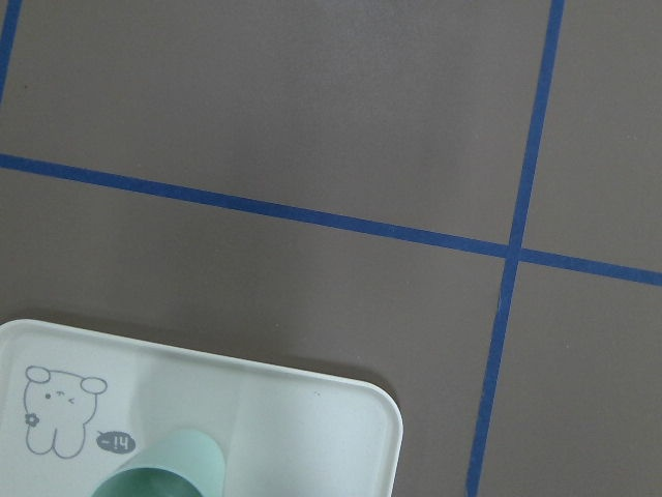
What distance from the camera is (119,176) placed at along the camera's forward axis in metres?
0.354

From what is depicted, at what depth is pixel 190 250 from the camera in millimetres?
356

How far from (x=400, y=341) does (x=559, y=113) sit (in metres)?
0.211

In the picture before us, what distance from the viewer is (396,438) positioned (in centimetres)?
35.4

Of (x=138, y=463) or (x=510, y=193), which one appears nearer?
(x=138, y=463)

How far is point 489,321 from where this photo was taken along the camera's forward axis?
362 millimetres

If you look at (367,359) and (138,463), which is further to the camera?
(367,359)

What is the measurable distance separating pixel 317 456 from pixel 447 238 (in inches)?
7.47

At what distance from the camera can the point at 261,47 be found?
1.173ft

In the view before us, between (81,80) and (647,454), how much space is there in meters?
0.514

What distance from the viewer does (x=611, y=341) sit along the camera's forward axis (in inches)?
14.34

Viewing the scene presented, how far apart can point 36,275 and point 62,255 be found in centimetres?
2.4

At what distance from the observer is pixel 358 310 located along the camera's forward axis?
0.360 metres

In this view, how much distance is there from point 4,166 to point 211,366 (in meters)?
0.213

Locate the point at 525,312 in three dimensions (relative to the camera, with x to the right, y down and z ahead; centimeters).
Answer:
(14.8, 5.0, 36.3)

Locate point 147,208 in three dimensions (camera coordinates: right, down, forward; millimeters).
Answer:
(-137, -28, 355)

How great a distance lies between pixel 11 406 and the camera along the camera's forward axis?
349 millimetres

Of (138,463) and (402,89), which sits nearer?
(138,463)

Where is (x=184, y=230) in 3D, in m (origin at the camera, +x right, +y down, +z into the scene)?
(-0.109, -0.012, 0.356)

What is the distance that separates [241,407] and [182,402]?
0.044 m

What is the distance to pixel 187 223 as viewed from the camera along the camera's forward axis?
1.168ft
